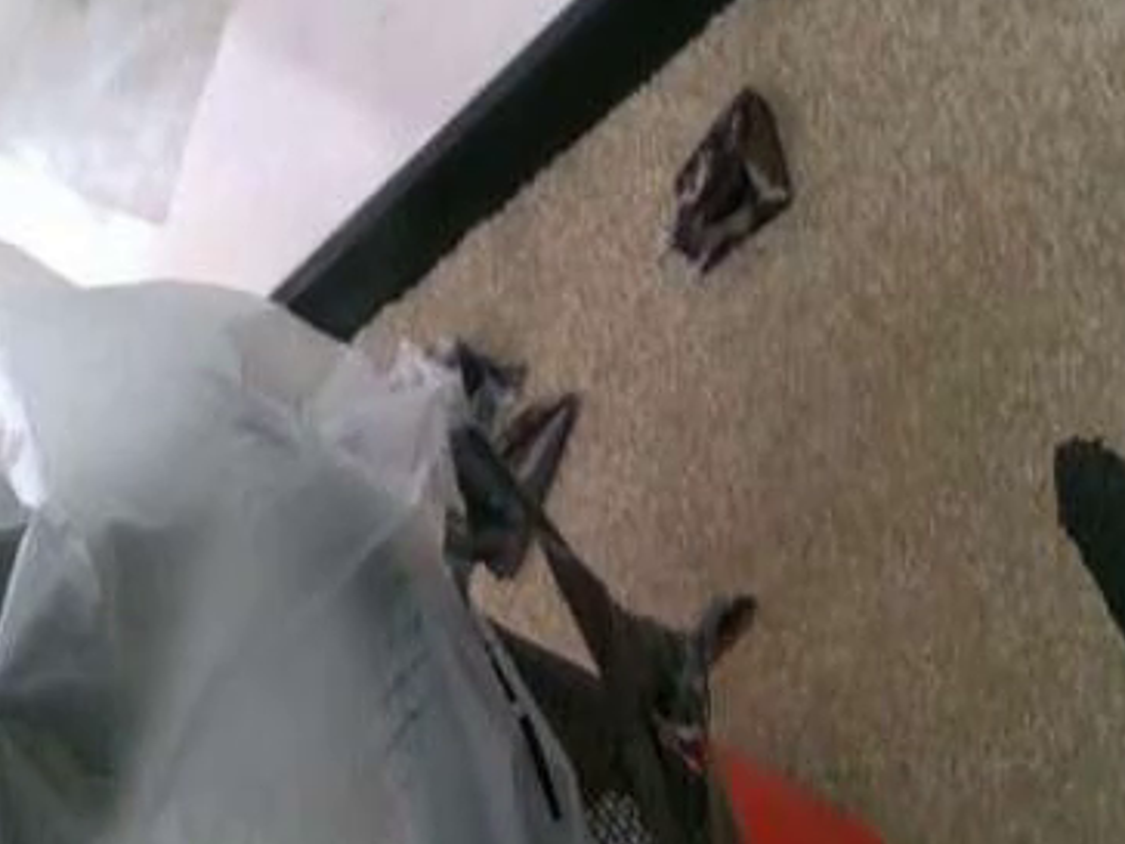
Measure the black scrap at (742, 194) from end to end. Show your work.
Real size ≈ 4.4 cm
Opposite edges: (693, 152), (770, 218)
Apparent size = sqrt((770 - 693)^2 + (218 - 152)^2) = 101 px
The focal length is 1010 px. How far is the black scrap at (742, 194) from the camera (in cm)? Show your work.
Depth = focal length * real size / apparent size = 1010 * 4.4 / 101 = 44.0 cm
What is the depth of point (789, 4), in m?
0.431
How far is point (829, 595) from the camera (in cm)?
36.7
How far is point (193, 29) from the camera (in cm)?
33.3
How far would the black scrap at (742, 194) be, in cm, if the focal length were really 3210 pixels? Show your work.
Depth = focal length * real size / apparent size = 3210 * 4.4 / 101 = 139.8 cm
